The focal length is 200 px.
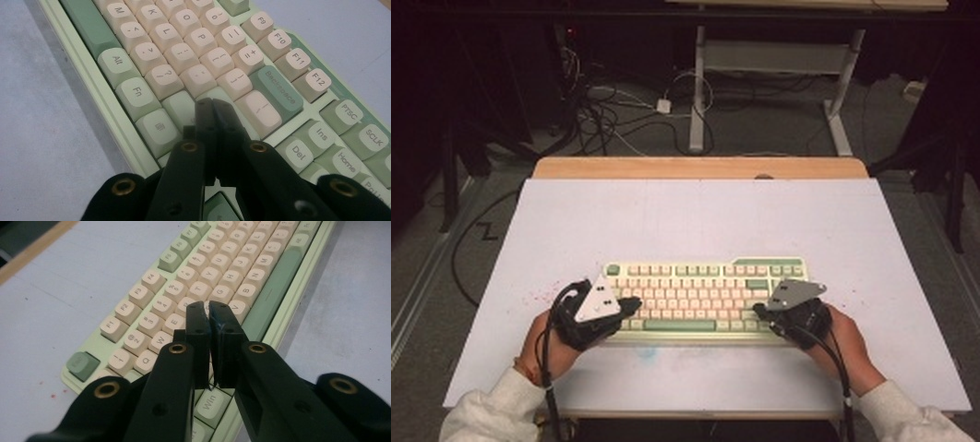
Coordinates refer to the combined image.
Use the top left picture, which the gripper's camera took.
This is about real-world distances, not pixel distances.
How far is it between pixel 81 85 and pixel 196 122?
0.307ft

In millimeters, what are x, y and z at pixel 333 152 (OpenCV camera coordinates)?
(79, 24, 113)

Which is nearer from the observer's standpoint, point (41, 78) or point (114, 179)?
point (114, 179)

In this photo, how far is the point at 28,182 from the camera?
0.104 meters

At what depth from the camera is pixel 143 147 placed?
10.3 cm

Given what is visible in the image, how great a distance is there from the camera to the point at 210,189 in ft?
0.273

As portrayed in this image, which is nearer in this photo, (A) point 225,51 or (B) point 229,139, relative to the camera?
(B) point 229,139

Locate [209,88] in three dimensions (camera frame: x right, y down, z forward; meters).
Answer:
(0.009, -0.013, 0.119)

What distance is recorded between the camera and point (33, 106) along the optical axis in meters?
0.121

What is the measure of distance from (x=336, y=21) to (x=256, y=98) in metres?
0.204

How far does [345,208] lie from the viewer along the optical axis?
0.171 feet

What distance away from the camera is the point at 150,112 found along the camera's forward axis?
107 millimetres

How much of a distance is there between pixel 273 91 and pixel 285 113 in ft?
0.049

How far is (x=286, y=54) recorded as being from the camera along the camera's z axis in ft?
0.439

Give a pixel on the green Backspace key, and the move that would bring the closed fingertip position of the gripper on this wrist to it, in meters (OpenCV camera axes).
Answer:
(279,91), offset (0.042, -0.018, 0.010)

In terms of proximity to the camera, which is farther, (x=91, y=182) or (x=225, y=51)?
(x=225, y=51)

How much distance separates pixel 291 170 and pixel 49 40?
0.560 ft

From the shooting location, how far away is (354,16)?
0.822 feet
